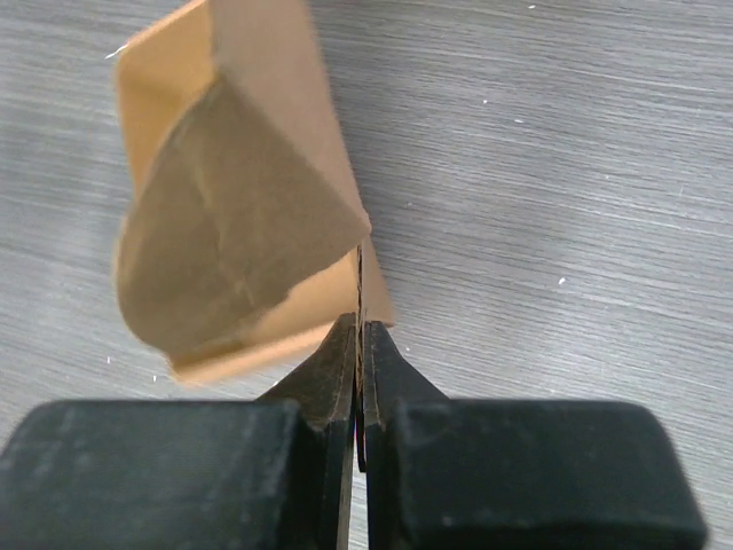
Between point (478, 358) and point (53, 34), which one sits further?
point (53, 34)

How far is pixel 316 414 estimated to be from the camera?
0.238 feet

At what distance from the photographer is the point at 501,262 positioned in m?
0.25

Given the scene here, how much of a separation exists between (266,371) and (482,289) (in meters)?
0.14

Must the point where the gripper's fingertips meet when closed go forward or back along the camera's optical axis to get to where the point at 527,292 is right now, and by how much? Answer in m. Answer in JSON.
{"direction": "forward", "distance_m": 0.094}

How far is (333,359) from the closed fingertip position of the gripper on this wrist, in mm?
44

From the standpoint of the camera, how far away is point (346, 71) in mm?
263

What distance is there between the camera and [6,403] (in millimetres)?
297

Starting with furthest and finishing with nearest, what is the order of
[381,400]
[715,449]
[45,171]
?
[45,171] → [715,449] → [381,400]

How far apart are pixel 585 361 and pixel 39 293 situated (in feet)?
1.12

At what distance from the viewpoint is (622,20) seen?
0.24 m

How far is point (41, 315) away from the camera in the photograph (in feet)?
0.97

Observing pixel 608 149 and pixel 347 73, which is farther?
pixel 347 73

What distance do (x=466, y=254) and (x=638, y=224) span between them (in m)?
0.09

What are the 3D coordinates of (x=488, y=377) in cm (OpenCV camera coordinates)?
(6.6, 5.7, 24.6)

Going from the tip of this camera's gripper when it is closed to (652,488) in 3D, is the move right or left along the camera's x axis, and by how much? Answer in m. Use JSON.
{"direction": "right", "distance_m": 0.023}

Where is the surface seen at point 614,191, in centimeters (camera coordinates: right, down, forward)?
(13.1, -4.4, 23.7)

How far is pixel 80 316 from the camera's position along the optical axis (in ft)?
0.95

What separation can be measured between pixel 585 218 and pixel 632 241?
2.7cm

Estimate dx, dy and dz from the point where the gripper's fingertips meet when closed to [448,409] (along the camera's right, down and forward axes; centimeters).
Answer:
(0.9, -0.7, -11.3)

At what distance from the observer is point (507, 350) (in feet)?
0.80

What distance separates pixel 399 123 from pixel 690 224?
0.537 feet

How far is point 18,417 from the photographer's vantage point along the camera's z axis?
3.4 centimetres

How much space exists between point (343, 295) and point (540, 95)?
153 mm

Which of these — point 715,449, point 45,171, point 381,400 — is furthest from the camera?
point 45,171

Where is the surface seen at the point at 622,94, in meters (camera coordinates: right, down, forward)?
(0.136, -0.096, 0.237)

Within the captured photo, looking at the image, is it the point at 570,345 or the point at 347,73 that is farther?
the point at 347,73
